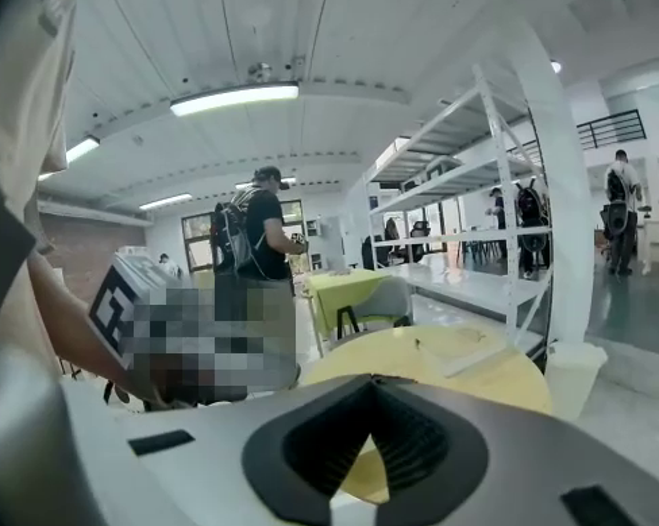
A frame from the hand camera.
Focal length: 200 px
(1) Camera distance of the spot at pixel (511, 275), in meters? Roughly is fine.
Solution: 0.79 meters
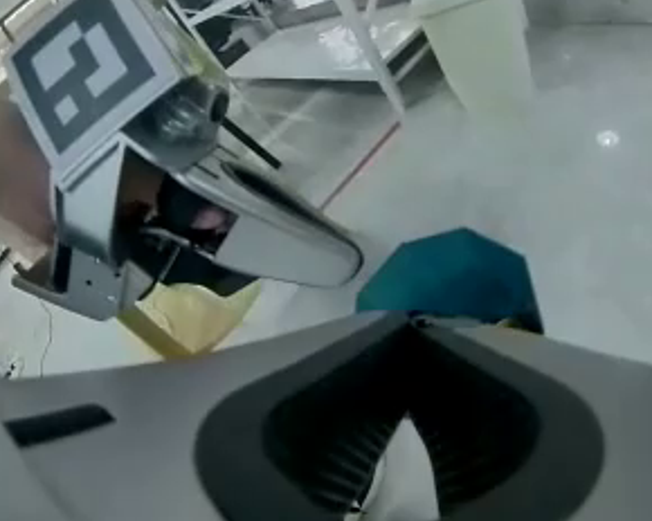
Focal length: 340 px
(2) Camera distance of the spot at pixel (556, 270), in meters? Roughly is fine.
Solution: 0.57 meters
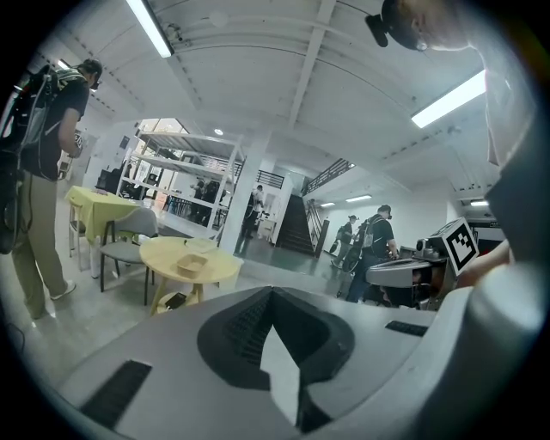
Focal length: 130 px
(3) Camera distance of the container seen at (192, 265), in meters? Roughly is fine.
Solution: 0.57 meters
